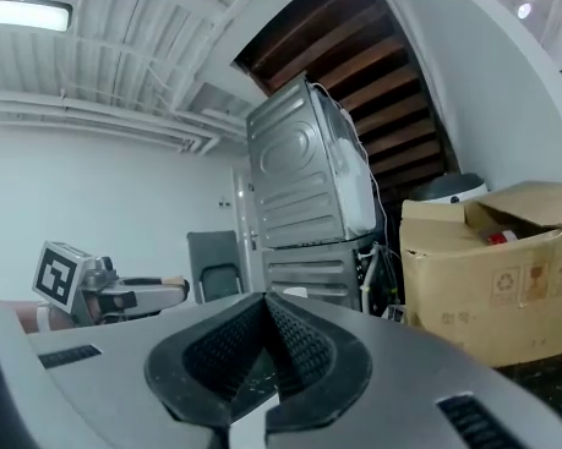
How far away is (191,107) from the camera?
1705mm

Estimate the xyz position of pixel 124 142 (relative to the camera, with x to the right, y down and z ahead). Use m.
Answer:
(-1.797, -0.885, 1.576)

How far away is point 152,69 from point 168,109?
56.6cm

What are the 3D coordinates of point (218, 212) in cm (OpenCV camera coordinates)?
(-82.0, -15.0, 234.8)

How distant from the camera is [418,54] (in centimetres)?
91.1

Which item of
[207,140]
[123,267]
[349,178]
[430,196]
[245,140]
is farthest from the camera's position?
[245,140]

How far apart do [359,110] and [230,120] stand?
4.417ft

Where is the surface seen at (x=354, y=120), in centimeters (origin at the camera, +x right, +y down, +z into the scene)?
(73.6, -100.1, 157.4)

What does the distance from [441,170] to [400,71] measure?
1.191 metres

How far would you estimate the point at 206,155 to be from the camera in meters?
2.329

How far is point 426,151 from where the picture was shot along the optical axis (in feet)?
5.077

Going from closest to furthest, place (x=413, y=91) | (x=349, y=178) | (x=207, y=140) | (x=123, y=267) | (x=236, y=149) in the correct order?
(x=349, y=178) < (x=413, y=91) < (x=123, y=267) < (x=207, y=140) < (x=236, y=149)

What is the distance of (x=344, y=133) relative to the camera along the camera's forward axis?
0.882m

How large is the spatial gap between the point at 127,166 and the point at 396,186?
3.113m

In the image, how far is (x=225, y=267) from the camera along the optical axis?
2139mm

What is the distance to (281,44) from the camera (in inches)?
41.66

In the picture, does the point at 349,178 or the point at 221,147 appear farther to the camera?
the point at 221,147

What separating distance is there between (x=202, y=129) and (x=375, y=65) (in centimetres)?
183.7

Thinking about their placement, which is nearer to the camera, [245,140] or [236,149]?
[245,140]

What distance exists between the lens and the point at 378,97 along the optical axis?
1249 mm

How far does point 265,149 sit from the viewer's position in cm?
94.4

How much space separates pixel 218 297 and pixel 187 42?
2547 millimetres

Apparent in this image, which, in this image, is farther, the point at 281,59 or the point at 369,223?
the point at 281,59
